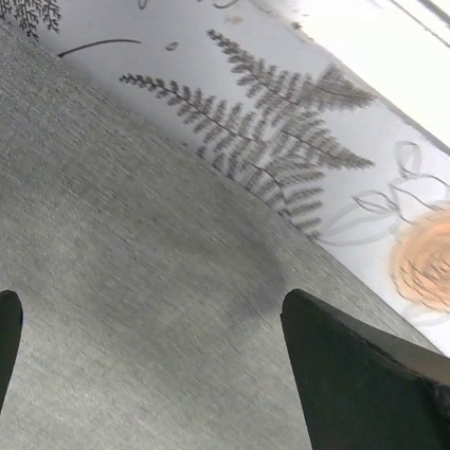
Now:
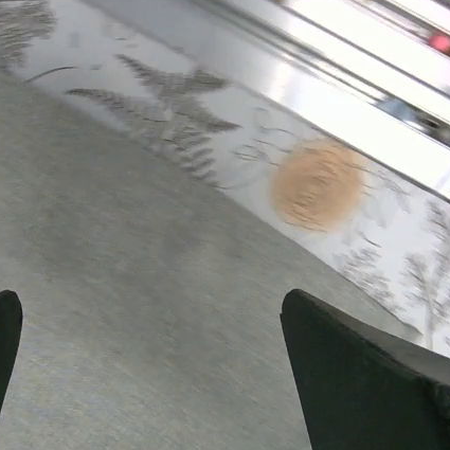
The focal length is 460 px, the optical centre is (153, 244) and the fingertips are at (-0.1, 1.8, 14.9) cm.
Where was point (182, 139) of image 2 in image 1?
[282, 170]
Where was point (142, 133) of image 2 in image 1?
[224, 154]
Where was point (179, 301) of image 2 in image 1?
[235, 367]
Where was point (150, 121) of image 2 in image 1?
[240, 138]
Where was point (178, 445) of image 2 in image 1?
out of view
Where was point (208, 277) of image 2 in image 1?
[278, 347]
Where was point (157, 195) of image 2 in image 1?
[231, 239]
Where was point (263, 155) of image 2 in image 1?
[395, 207]
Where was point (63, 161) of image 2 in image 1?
[101, 177]
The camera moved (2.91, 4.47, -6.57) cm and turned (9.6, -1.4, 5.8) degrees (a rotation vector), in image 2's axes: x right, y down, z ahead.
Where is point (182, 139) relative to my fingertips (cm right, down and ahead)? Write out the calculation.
In image 1: (282, 170)
Lens distortion: small
With the camera's turn undone = (282, 170) rotated by (-9.6, 1.4, -5.8) degrees = (288, 234)
Disparity in x = 288 - 182 = 106 px
Pixels from centre = 288 - 153 = 135 px
Depth = (focal length × move right - pixels from centre × move ahead) / disparity = (460 × 2.91 - 135 × (-6.57)) / 106 = (1338.6 - (-886.95)) / 106 = 2225.55 / 106 = 21.0 cm
Right of the camera = (x - centre x) × depth / focal length = (182 - 153) × 21.0 / 460 = 1.3 cm
Down from the camera = (y - centre y) × depth / focal length = (139 - 244) × 21.0 / 460 = -4.8 cm
From the fingertips = (right, down, depth) - fingertips = (1.3, -4.8, 21.0) - (-0.1, 1.8, 14.9) = (1.4, -6.6, 6.1) cm
If I closed now, would that point be between the fingertips? no
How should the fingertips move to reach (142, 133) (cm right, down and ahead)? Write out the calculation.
In image 1: (224, 154)
Lens distortion: small
With the camera's turn undone = (224, 154) rotated by (-9.6, 1.4, -5.8) degrees = (229, 225)
Disparity in y = 225 - 133 = 92 px
Pixels from centre = 225 - 244 = -19 px
Depth = (focal length × move down - pixels from centre × move ahead) / disparity = (460 × 4.47 - (-19) × (-6.57)) / 92 = (2056.2 - 124.83) / 92 = 1931.37 / 92 = 21.0 cm
Right of the camera = (x - centre x) × depth / focal length = (142 - 153) × 21.0 / 460 = -0.5 cm
Down from the camera = (y - centre y) × depth / focal length = (133 - 244) × 21.0 / 460 = -5.1 cm
From the fingertips = (right, down, depth) - fingertips = (-0.5, -5.1, 21.0) - (-0.1, 1.8, 14.9) = (-0.4, -6.9, 6.1) cm
If I closed now, would that point be between the fingertips? no
